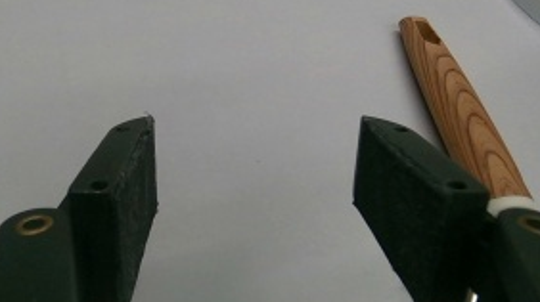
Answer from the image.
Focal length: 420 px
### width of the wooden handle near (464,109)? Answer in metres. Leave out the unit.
0.021

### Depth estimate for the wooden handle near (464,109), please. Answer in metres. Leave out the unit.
0.177

